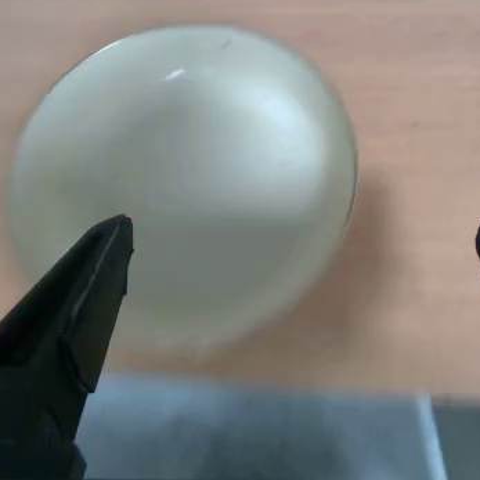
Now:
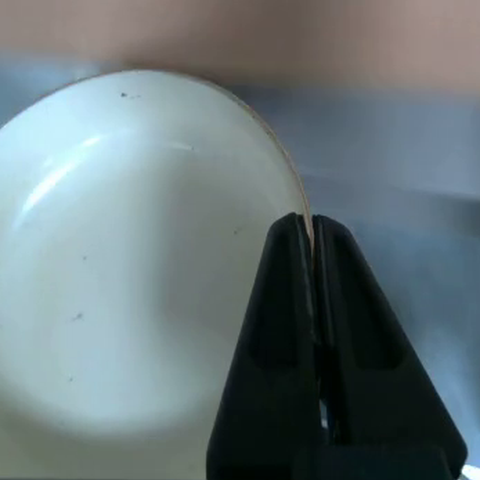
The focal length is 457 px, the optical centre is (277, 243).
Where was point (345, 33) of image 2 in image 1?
[327, 340]
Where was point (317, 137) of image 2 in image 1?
hidden
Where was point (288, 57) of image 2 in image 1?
[266, 370]
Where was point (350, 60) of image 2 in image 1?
[339, 371]
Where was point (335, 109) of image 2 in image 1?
hidden
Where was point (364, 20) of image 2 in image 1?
[345, 323]
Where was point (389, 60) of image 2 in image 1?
[382, 370]
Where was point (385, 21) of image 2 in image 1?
[368, 324]
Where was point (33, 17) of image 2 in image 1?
out of view
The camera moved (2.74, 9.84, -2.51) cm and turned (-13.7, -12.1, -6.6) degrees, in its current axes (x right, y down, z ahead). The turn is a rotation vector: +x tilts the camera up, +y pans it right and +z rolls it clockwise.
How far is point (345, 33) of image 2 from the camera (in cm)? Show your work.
Match in image 1: (327, 340)
Lens distortion: small
Without the rotation = (327, 340) rotated by (13.7, 12.1, 6.6) degrees = (421, 242)
Shift in y = 242 - 33 = 209 px
Pixels from centre = 242 - 243 = -1 px
Depth = (focal length × move down - pixels from centre × move ahead) / shift = (457 × 9.84 - (-1) × (-2.51)) / 209 = (4496.88 - 2.51) / 209 = 4494.37 / 209 = 21.5 cm
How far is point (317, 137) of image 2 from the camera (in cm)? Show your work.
Match in image 1: hidden, so can't triangulate
Depth ≈ 58.6 cm
